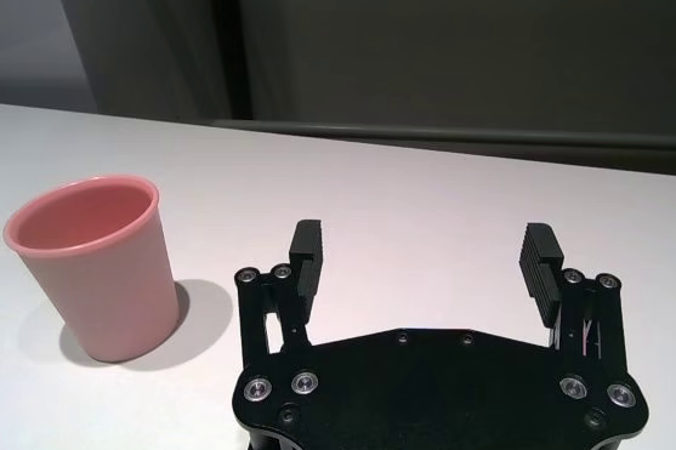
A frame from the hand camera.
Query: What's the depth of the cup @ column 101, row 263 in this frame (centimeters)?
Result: Approximately 21.8 centimeters.
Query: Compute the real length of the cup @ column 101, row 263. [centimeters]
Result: Approximately 9.8 centimeters.
